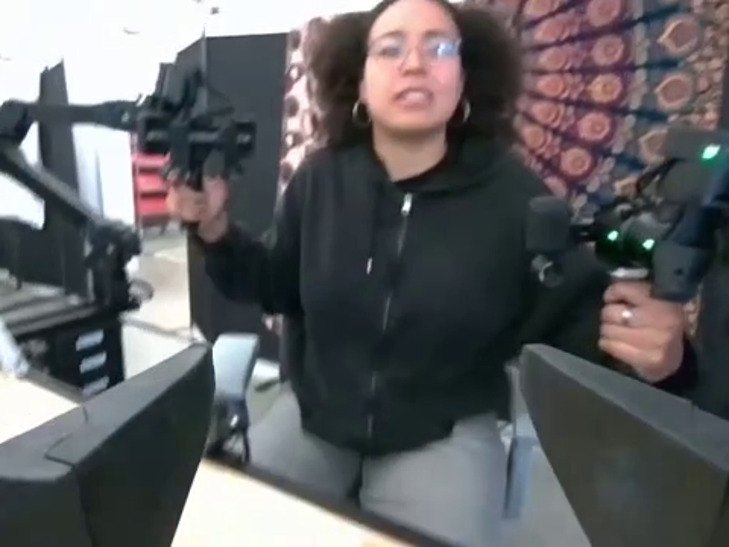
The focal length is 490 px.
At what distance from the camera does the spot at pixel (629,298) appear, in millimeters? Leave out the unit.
444
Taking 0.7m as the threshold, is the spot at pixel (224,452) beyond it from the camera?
No.
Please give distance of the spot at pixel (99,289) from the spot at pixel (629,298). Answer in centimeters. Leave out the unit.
78.9
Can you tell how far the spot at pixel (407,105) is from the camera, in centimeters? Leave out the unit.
62.9
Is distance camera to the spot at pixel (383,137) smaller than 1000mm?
Yes.
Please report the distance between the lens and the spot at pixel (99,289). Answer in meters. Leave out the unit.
0.822
